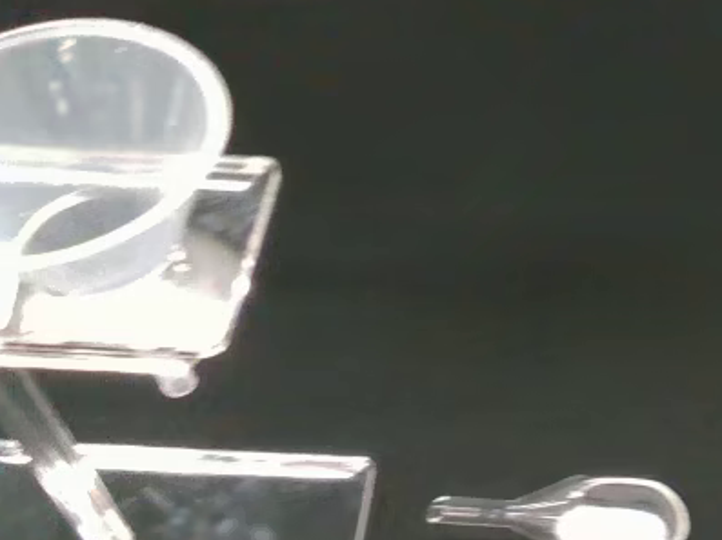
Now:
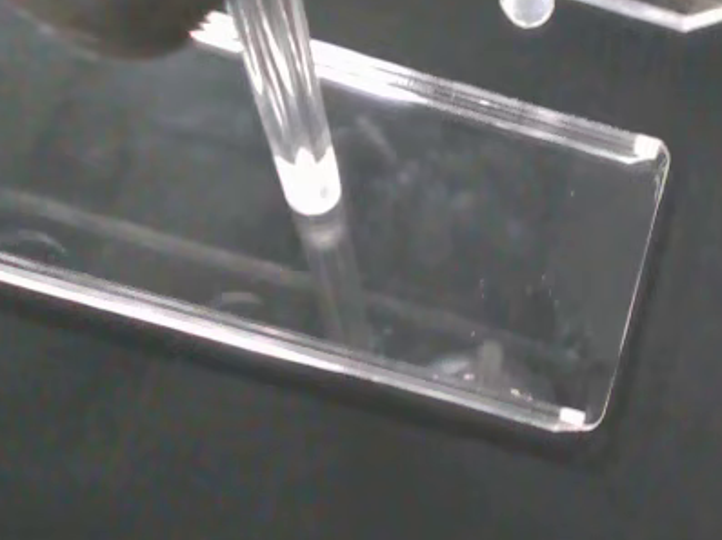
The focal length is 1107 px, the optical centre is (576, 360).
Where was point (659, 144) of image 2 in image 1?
[366, 459]
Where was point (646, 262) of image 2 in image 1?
out of view
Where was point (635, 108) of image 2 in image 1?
[348, 438]
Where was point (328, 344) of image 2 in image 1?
out of view
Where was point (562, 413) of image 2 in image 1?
out of view
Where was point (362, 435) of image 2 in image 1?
out of view
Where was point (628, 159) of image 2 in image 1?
[345, 473]
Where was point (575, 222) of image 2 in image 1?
[309, 525]
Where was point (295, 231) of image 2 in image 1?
out of view
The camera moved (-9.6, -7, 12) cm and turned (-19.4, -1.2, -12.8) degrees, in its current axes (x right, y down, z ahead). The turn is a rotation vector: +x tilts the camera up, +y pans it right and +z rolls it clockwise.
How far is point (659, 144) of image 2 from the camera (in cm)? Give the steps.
Same point in image 1: (366, 459)
Lens distortion: small
With the camera's turn undone = (366, 459) rotated by (19.4, 1.2, 12.8) degrees = (409, 33)
Parallax in x = 409 − 659 = -250 px
Pixels from centre = 409 − 576 = -167 px
Depth = (focal length × move right − pixels from centre × move ahead) / parallax = (1107 × (-9.6) − (-167) × 12) / (-250) = (-10627.2 − (-2004)) / (-250) = -8623.2 / (-250) = 34.5 cm
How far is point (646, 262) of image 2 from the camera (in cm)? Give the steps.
Same point in image 1: out of view, so can't triangulate
Depth ≈ 33.6 cm
